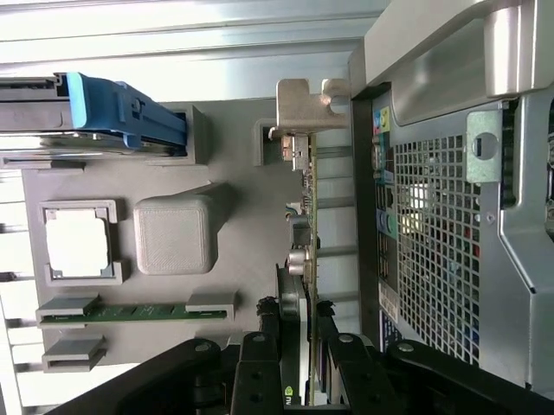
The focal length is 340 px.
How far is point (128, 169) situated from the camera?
0.851 ft

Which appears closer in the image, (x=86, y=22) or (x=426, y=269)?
(x=426, y=269)

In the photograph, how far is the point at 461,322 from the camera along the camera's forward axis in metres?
0.149

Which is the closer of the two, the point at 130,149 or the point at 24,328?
the point at 130,149

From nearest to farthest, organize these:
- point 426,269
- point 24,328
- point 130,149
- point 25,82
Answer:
point 25,82
point 130,149
point 426,269
point 24,328

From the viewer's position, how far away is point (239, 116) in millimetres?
256

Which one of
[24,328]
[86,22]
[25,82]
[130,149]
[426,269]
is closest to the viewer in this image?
[25,82]

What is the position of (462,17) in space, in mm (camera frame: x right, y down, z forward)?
(61, -63, 110)

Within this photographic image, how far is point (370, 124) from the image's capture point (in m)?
0.247

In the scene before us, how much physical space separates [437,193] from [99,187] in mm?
235

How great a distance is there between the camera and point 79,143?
12.1 cm

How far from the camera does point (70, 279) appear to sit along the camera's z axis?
0.842 ft

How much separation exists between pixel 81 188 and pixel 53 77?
0.562ft

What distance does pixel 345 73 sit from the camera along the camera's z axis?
258mm

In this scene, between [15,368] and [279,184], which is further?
[15,368]

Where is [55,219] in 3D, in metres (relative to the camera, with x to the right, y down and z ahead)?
(-0.162, 0.005, 0.249)

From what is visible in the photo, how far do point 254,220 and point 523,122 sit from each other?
0.613ft

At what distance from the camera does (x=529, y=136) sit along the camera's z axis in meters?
0.115

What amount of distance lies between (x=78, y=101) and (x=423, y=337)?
7.76 inches

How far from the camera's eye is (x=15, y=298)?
0.911ft

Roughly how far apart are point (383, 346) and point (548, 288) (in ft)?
0.605

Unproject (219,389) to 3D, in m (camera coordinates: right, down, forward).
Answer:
(-0.017, 0.052, 0.099)
